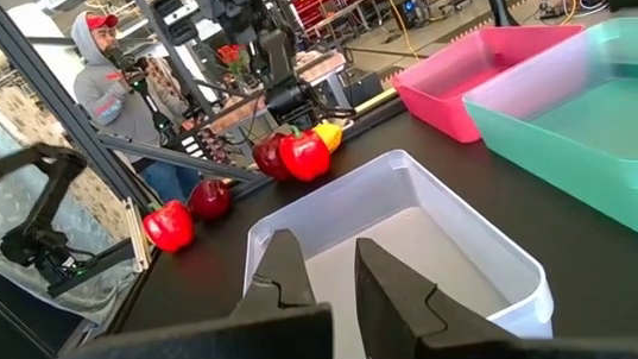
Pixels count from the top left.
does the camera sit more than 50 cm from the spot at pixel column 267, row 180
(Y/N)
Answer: Y
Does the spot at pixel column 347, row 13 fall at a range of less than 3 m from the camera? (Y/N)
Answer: N
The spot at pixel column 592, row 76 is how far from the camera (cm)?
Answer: 48.1 cm
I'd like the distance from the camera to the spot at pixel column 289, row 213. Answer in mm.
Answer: 459 mm
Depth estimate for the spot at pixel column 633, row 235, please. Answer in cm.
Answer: 27.8 cm
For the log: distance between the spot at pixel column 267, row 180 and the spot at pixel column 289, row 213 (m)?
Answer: 0.374 m
